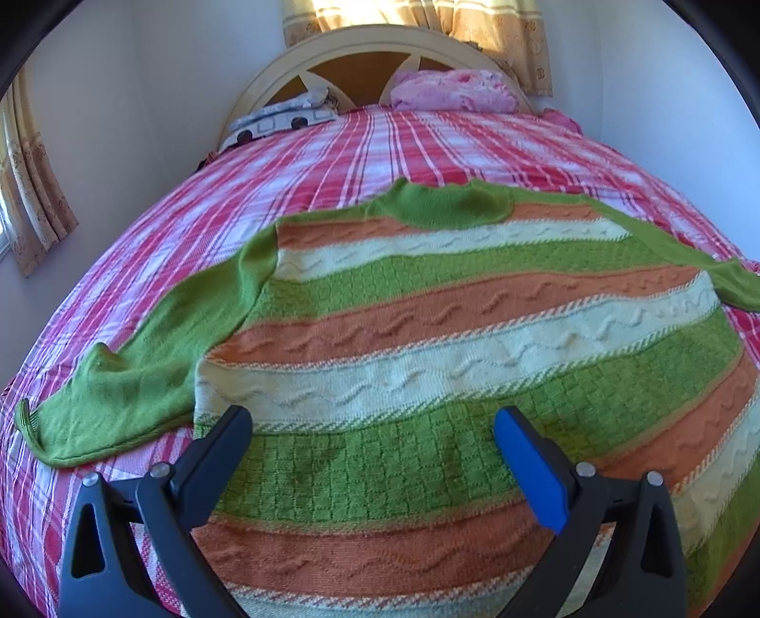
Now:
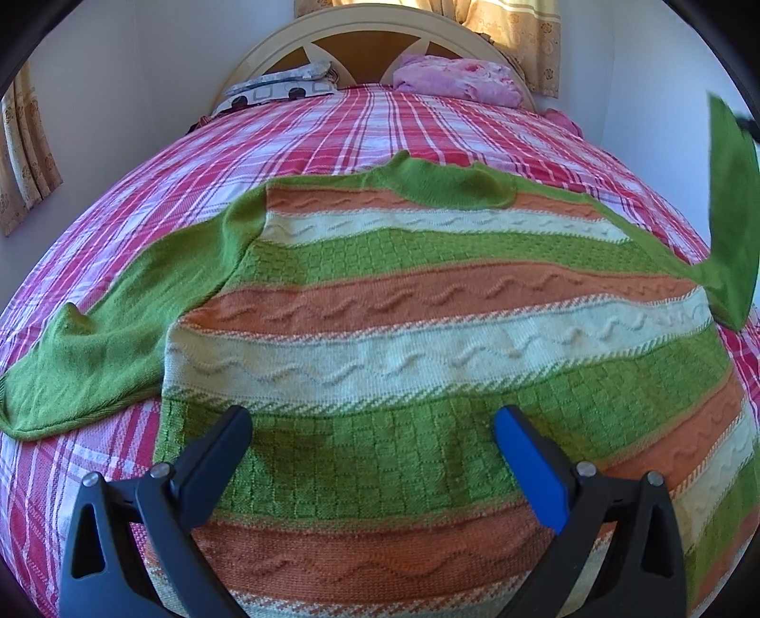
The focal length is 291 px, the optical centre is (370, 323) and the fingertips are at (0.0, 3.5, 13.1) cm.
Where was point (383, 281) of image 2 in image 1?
[386, 306]
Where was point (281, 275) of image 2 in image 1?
[295, 309]
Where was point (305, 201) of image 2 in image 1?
[313, 236]
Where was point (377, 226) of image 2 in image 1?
[381, 255]
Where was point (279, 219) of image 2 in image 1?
[290, 256]
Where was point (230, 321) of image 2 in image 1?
[251, 354]
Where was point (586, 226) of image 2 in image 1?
[585, 228]
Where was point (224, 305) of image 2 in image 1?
[245, 340]
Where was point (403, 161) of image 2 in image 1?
[401, 188]
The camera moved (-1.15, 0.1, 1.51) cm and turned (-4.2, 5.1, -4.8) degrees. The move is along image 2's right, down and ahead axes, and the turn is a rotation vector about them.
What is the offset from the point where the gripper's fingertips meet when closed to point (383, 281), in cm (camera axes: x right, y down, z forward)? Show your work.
Match in image 1: (386, 306)
Lens distortion: small
With the camera's turn undone = (386, 306) rotated by (4.2, -5.1, 4.8) degrees = (362, 285)
Disparity in x = 362 - 383 = -21 px
Pixels from centre = 362 - 370 = -8 px
Depth = (focal length * move right - pixels from centre * move ahead) / disparity = (291 * (-1.15) - (-8) * 1.51) / (-21) = (-334.65 - (-12.08)) / (-21) = -322.57 / (-21) = 15.4 cm
Right of the camera = (x - centre x) * depth / focal length = (383 - 370) * 15.4 / 291 = 0.7 cm
Down from the camera = (y - centre y) * depth / focal length = (281 - 323) * 15.4 / 291 = -2.2 cm
Offset = (right, down, depth) - fingertips = (0.7, -2.2, 15.4) - (0.0, 3.5, 13.1) = (0.7, -5.7, 2.3) cm
Between the fingers? no
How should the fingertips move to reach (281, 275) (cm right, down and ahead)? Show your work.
Match in image 1: (295, 309)
Lens distortion: too large to triangulate
Depth: about 16.9 cm
Right of the camera: about -5.4 cm
Down from the camera: about -3.0 cm
Offset = (right, down, depth) - fingertips = (-5.4, -3.0, 16.9) - (0.0, 3.5, 13.1) = (-5.4, -6.5, 3.8) cm
Between the fingers? no
